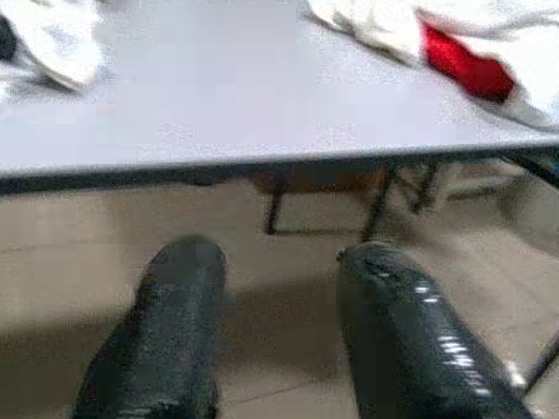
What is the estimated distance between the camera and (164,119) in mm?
363

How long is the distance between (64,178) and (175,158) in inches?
2.78

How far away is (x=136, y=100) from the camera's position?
378mm

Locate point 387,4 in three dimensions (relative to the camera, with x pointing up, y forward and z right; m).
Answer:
(0.261, 0.664, 0.136)

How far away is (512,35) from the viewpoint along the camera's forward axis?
0.582 m

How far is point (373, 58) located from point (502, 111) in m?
0.158

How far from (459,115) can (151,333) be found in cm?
48.5

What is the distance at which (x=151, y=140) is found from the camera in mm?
334

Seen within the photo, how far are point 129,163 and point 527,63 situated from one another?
0.411 meters

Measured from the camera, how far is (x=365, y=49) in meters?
0.635

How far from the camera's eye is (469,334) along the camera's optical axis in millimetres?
69

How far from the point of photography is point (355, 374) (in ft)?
0.277

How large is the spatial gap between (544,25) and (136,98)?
17.62 inches

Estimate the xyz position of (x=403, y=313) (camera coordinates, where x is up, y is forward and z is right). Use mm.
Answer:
(-14, 71, 17)

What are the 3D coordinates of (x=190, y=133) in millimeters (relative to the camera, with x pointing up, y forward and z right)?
(53, 355, -63)

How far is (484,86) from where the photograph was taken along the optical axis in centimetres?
55.4

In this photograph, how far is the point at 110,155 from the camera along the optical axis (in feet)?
1.010

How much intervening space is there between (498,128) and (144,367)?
492 millimetres
